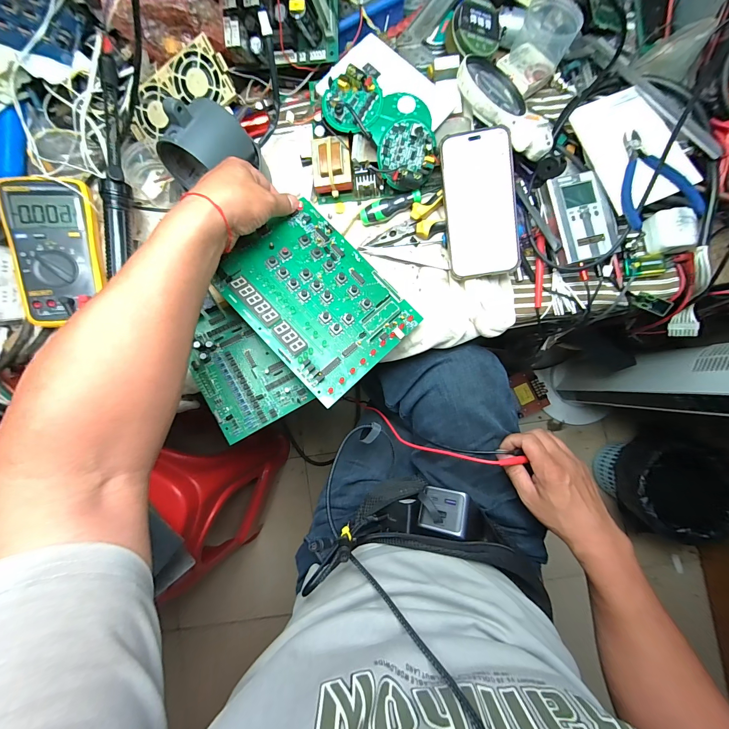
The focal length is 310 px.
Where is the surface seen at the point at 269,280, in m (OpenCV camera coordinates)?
(-0.108, -0.095, 0.355)

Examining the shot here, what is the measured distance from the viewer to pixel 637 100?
0.360 metres

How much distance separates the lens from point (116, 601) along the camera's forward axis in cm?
15.9

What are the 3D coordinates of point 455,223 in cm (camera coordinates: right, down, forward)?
(10.6, -16.5, 36.8)

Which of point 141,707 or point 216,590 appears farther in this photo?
point 216,590

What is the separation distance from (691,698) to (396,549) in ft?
0.962

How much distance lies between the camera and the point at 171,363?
0.796 feet

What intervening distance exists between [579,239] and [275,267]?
0.355 m

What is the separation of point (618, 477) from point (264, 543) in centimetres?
108.7

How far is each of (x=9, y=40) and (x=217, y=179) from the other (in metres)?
0.346

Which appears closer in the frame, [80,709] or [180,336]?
[80,709]

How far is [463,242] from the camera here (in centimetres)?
37.0

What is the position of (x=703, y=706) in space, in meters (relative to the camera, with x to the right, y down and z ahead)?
(0.312, 0.315, 0.289)

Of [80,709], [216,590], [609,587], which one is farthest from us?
[216,590]

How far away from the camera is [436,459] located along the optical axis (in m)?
0.453

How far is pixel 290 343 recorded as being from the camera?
33.5cm

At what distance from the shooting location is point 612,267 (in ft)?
1.262

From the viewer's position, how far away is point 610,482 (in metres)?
0.935

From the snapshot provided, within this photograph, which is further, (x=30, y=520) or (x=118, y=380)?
(x=118, y=380)

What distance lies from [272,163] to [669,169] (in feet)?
1.541

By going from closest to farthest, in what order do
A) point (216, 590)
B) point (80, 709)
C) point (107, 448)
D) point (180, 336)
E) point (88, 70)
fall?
point (80, 709) → point (107, 448) → point (180, 336) → point (88, 70) → point (216, 590)

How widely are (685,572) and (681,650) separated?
40.89 inches

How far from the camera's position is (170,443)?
80.4cm
